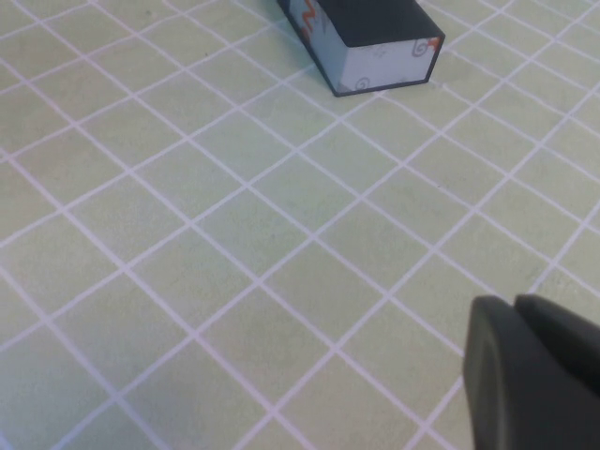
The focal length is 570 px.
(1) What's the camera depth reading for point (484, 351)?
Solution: 105 mm
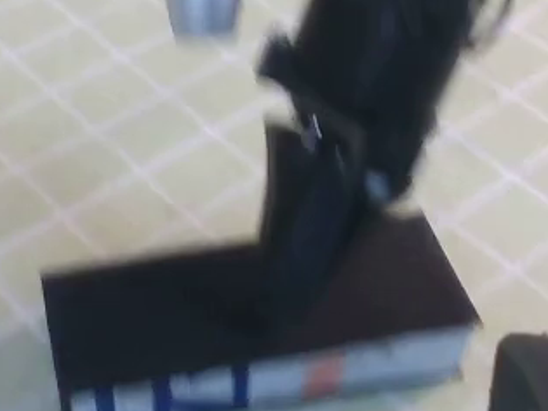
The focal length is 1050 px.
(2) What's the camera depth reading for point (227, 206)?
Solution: 523 mm
